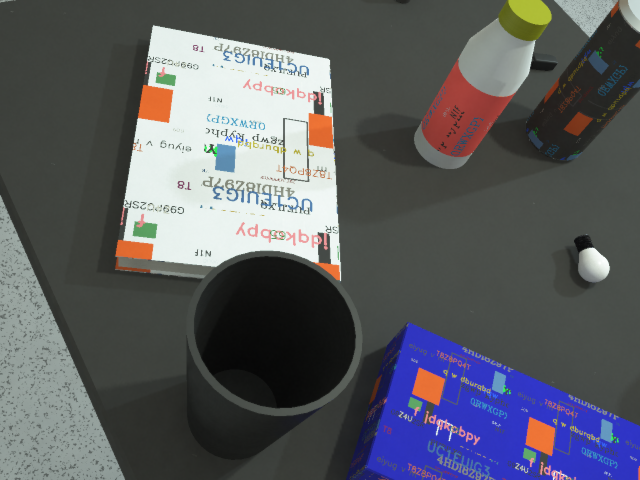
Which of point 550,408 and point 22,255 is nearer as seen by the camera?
point 550,408

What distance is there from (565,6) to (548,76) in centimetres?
150.7

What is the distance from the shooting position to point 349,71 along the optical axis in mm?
539

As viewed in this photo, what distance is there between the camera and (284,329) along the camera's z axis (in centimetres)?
33.4

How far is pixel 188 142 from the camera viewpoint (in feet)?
1.428

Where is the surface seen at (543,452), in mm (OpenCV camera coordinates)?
(123, 117, 361)

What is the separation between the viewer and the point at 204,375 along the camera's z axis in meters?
0.254

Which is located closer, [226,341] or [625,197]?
[226,341]

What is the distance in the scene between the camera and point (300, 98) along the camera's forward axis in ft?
1.590

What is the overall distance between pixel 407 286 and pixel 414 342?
0.070 metres

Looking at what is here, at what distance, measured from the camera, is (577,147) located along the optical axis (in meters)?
0.531

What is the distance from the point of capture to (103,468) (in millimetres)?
935

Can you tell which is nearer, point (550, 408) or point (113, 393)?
point (113, 393)

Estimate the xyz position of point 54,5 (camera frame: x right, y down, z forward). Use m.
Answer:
(-0.199, -0.176, 0.491)

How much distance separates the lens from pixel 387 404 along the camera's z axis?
1.154 ft

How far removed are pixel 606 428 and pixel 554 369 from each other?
2.43 inches

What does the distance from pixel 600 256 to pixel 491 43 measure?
17.4 centimetres
